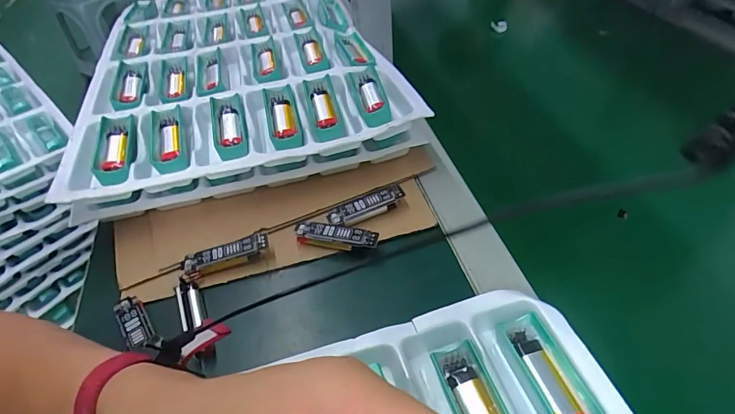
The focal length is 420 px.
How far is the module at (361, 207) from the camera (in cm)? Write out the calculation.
Edge pixels: (327, 221), (404, 192)
Physical span ≈ 7.1 cm
Span in the image = √((404 − 327)² + (221 − 192)²) = 82 px
Depth = focal length × physical span ÷ span in the image = 420 × 7.1 ÷ 82 = 36.4 cm
